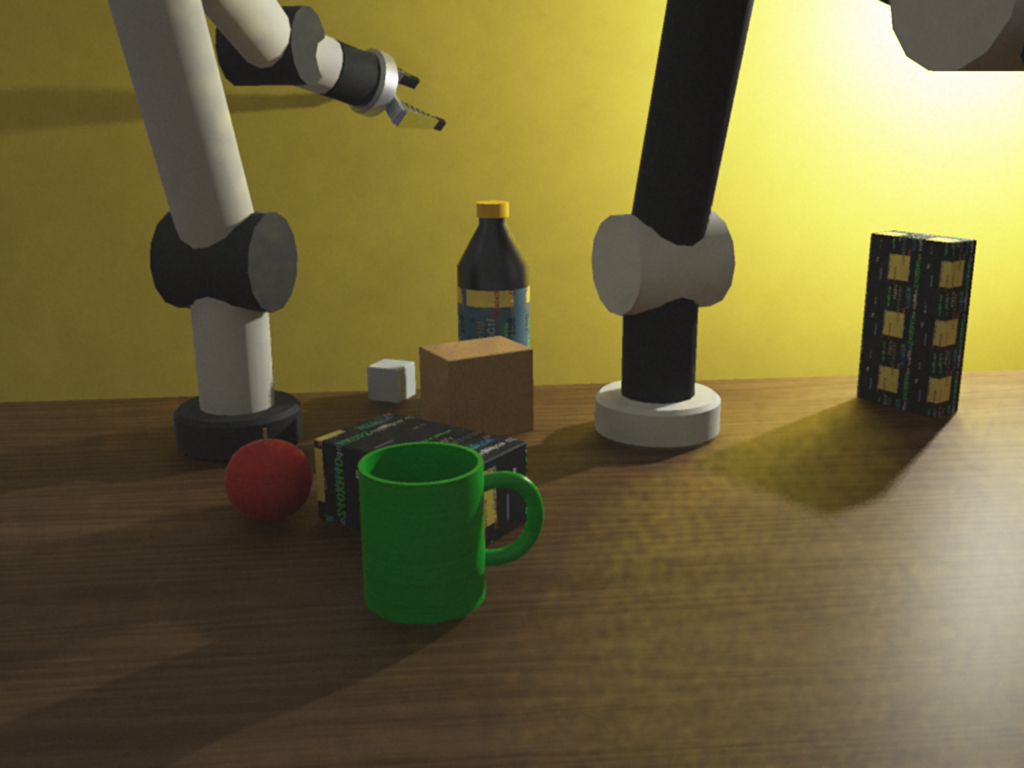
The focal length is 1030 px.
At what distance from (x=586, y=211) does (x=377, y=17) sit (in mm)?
362

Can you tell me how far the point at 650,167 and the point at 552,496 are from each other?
27.2cm

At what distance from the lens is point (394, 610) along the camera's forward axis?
58.3 centimetres

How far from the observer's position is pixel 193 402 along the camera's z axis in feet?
2.908

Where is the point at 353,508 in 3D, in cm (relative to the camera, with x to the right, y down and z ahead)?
(-10.9, 8.6, 70.5)

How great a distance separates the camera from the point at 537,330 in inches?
55.41

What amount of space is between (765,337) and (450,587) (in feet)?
3.151

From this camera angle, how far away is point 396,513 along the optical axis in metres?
0.566

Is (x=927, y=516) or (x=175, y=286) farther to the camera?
(x=175, y=286)

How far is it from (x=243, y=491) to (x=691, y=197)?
0.409 metres

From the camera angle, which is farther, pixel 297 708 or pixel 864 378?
pixel 864 378

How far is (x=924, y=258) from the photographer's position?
92.3cm

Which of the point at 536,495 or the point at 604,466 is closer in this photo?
the point at 536,495

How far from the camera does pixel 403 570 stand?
0.574 metres

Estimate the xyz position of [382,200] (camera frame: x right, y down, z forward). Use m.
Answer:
(-0.169, -0.240, 1.342)

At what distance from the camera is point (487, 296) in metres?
0.946

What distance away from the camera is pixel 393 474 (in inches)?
24.58
